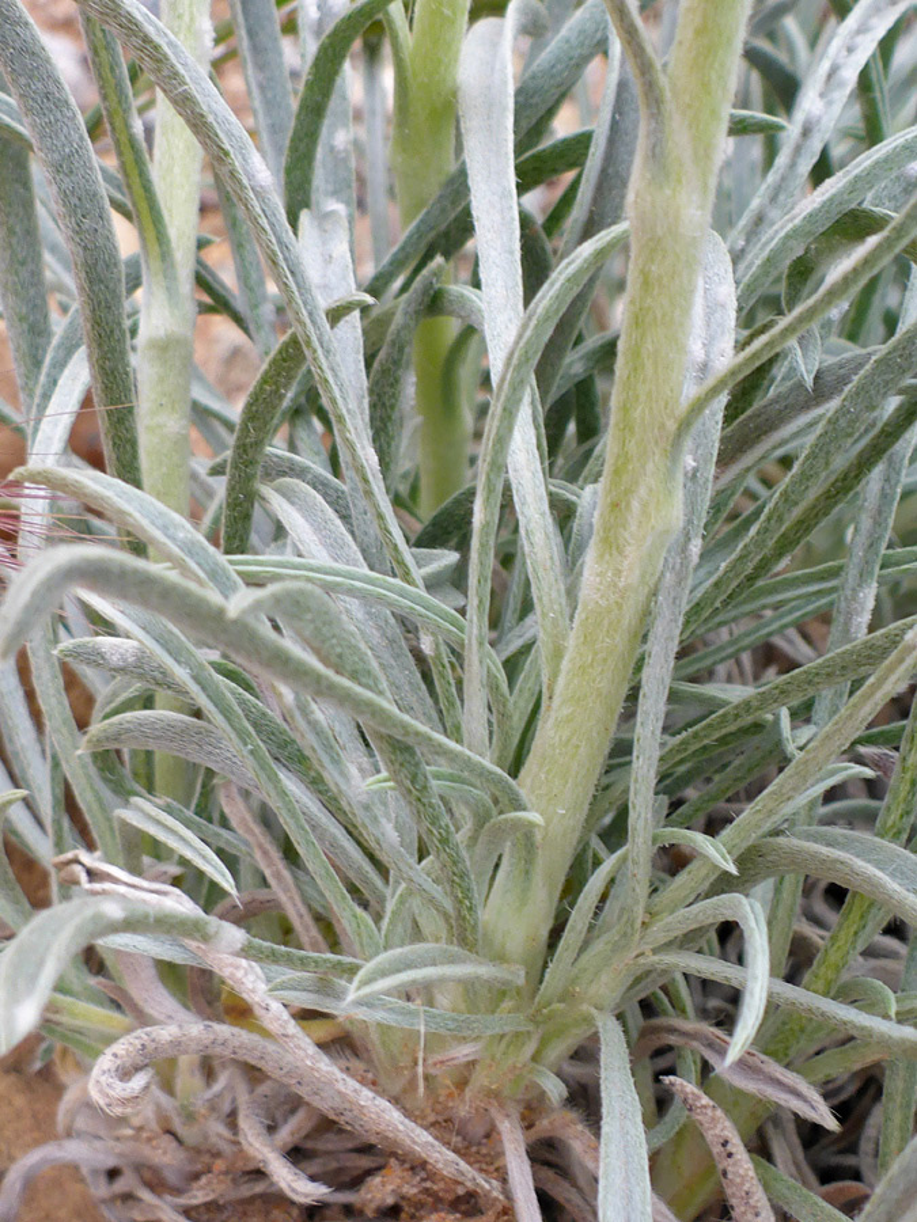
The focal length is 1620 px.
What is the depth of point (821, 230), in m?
0.255
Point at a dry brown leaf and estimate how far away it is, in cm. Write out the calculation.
Position in the image: (742, 1070)
Edge pixels: (644, 1024), (837, 1124)
Span in the image = sqrt((837 - 644)^2 + (1124 - 1024)^2) = 217 px
Real span: about 3.3 cm
Depth = focal length * real span / span in the image = 1620 * 3.3 / 217 = 24.6 cm
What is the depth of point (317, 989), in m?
0.244
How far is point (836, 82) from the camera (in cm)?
28.6
